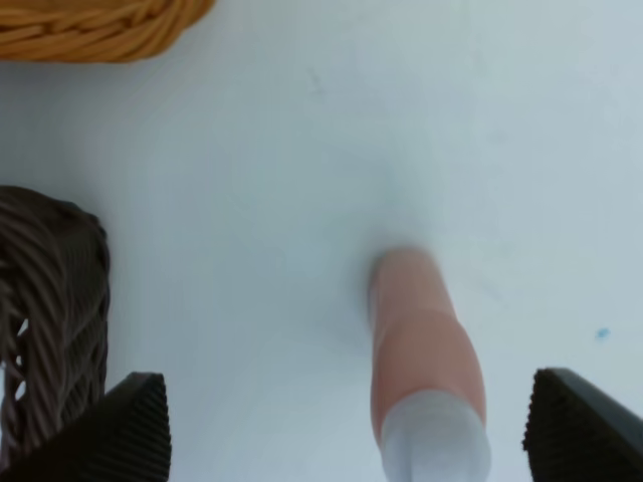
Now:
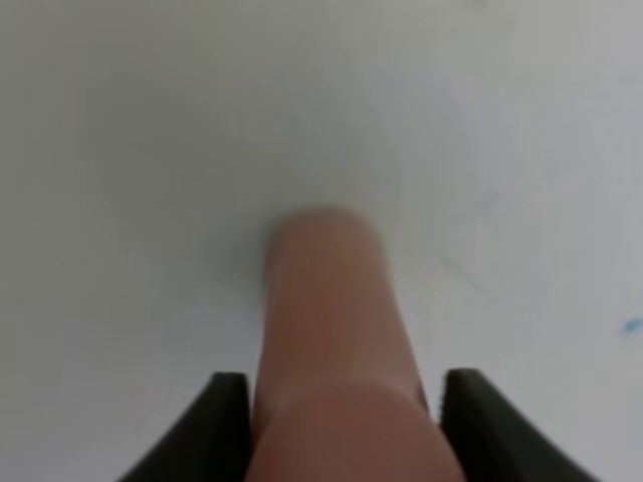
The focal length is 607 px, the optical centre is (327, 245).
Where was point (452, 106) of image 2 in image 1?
[489, 202]
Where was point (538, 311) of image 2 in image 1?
[539, 327]
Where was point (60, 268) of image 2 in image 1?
[262, 279]
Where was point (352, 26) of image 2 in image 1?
[436, 157]
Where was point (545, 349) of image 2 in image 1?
[544, 353]
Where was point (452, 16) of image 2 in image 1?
[490, 155]
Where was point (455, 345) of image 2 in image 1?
[487, 345]
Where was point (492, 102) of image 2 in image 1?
[512, 201]
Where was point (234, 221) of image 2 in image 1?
[361, 258]
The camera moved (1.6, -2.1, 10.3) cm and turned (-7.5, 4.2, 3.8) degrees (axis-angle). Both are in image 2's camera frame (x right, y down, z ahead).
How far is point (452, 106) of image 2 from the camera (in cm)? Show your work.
In image 1: (489, 202)
Lens distortion: small
Corrected for the turn = (489, 202) rotated by (7.5, -4.2, -3.8) degrees = (439, 113)
Parallax in x = 439 − 452 = -13 px
Pixels from centre = 439 − 327 = 112 px
Depth = (focal length × move right − pixels from centre × move ahead) ÷ parallax = (607 × 1.6 − 112 × 10.3) ÷ (-13) = (971.2 − 1153.6) ÷ (-13) = -182.4 ÷ (-13) = 14.0 cm
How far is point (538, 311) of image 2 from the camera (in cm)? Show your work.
In image 1: (539, 327)
Lens distortion: small
Corrected for the turn = (539, 327) rotated by (7.5, -4.2, -3.8) degrees = (491, 234)
Parallax in y = 234 − 311 = -77 px
Pixels from centre = 234 − 245 = -11 px
Depth = (focal length × move down − pixels from centre × move ahead) ÷ parallax = (607 × (-2.1) − (-11) × 10.3) ÷ (-77) = (-1274.7 − (-113.3)) ÷ (-77) = -1161.4 ÷ (-77) = 15.1 cm
